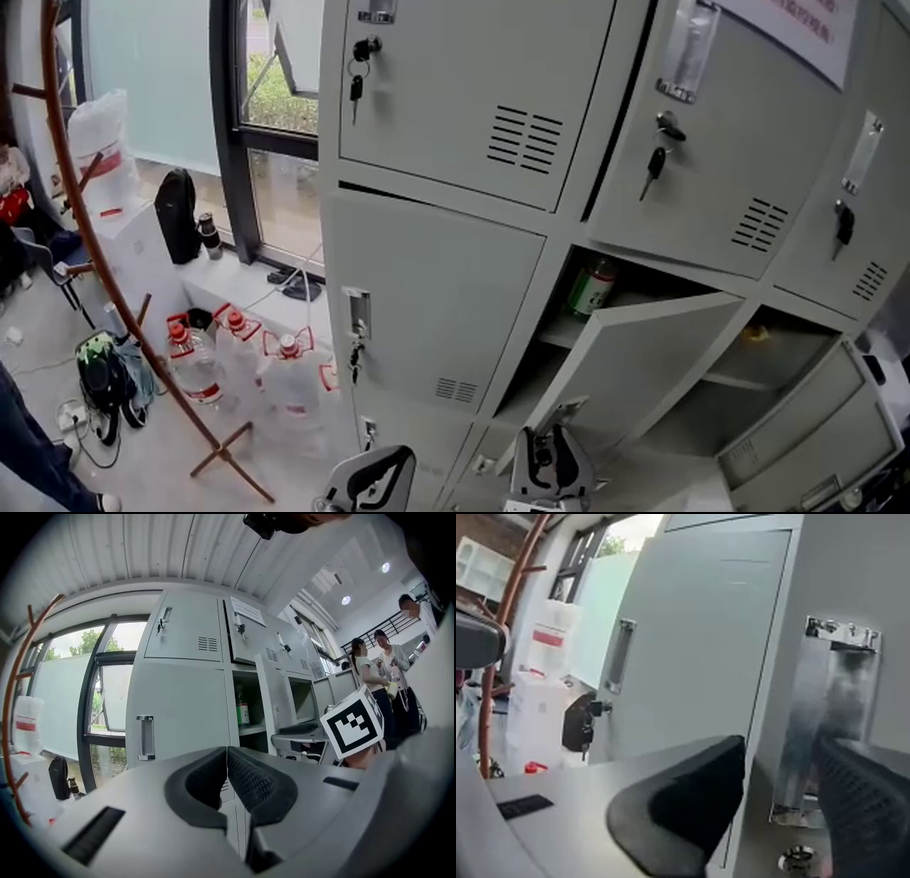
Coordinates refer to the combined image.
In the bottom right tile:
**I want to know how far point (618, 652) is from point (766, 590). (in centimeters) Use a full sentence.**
The distance of point (618, 652) from point (766, 590) is about 25.0 cm.

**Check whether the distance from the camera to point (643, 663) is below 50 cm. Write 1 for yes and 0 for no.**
1

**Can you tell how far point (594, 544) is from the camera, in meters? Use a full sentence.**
Point (594, 544) appears at a camera distance of 2.827 m.

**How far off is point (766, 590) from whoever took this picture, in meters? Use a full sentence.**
The camera is separated from point (766, 590) by 0.222 m.

